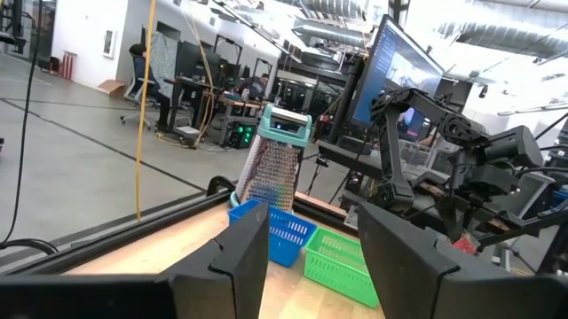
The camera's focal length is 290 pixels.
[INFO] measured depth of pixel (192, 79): 4.5 metres.
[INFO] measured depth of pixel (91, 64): 5.9 metres.
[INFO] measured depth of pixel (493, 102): 4.6 metres.
